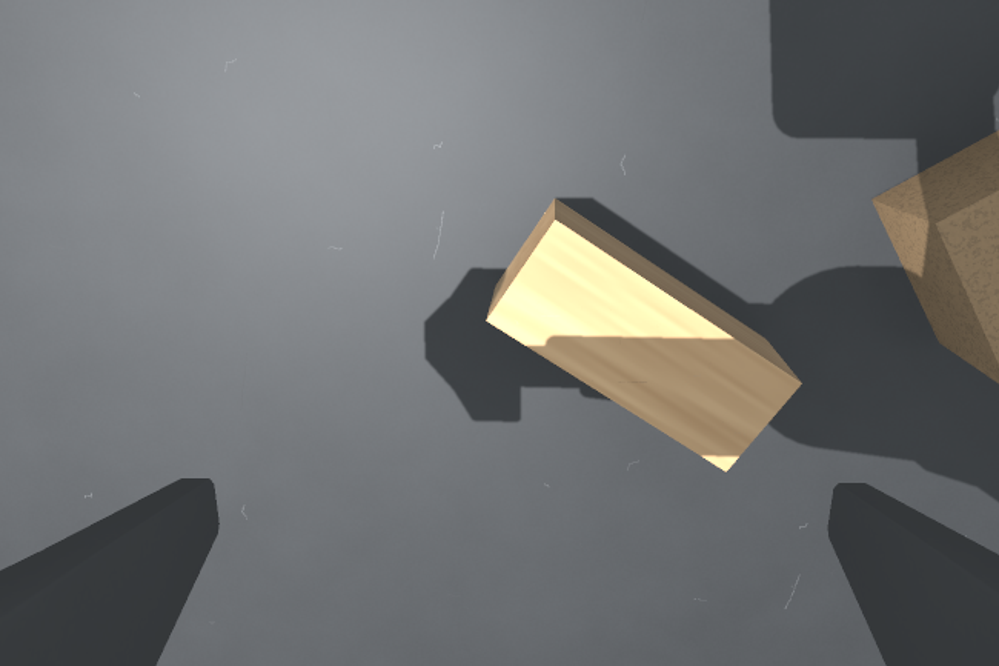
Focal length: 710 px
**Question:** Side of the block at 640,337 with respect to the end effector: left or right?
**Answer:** right

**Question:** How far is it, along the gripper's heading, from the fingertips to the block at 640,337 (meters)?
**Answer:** 0.052 m

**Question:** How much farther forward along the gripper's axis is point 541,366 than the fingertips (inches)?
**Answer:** 3.2 in

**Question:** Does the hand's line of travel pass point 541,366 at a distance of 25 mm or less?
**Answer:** yes

